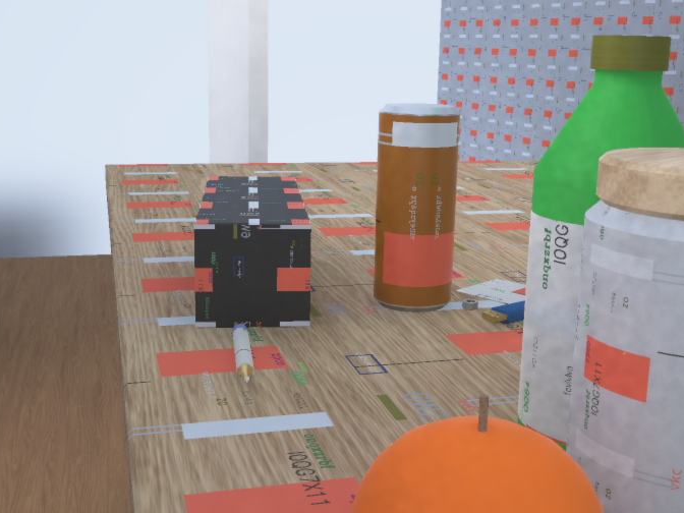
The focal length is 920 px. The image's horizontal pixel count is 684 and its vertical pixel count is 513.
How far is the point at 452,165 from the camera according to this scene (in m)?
0.593

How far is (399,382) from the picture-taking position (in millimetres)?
480

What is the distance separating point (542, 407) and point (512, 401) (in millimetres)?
80

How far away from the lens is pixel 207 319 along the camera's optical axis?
56.3 cm

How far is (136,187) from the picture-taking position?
1108 mm

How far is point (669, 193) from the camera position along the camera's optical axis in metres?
0.260

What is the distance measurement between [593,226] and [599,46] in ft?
0.346

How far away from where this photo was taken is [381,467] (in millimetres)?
254

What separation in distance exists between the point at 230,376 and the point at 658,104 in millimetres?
254

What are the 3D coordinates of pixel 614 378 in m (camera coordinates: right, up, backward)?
(0.083, -0.037, -0.279)

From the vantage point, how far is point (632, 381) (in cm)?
27.3

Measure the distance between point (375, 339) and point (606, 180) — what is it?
0.284m

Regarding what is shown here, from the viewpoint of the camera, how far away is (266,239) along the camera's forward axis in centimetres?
55.6

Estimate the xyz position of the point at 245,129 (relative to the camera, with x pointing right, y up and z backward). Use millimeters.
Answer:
(-218, 287, -2088)

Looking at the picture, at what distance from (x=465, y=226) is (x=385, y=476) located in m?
0.676

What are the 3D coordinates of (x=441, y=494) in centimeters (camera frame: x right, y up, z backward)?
(2.5, -6.0, -23.4)

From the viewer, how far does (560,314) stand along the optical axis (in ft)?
1.189

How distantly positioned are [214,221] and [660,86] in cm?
28.7
